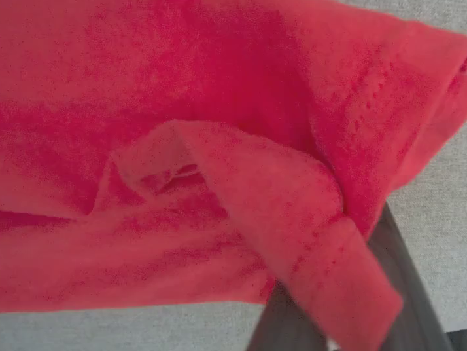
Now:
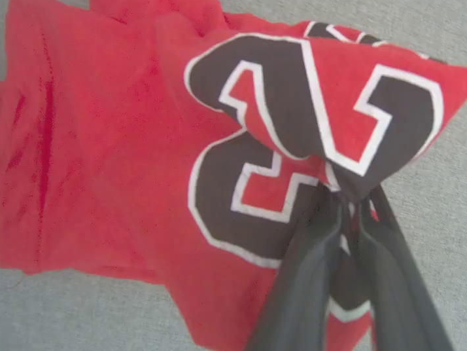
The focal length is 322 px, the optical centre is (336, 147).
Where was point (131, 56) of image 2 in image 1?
out of view
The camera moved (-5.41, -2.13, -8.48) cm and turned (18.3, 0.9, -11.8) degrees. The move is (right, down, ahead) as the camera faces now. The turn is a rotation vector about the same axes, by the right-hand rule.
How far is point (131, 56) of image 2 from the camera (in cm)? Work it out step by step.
Match in image 1: out of view, so can't triangulate
Estimated depth: about 16.1 cm
